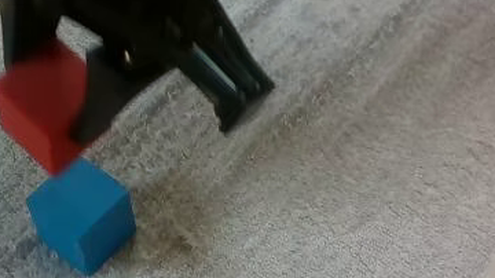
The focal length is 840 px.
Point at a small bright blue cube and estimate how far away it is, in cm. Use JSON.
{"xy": [83, 209], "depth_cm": 42.0}
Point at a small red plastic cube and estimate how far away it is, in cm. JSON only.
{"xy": [40, 92], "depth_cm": 35.6}
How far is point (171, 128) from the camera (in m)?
0.497
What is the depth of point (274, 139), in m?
0.485
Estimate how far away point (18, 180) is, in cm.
48.7
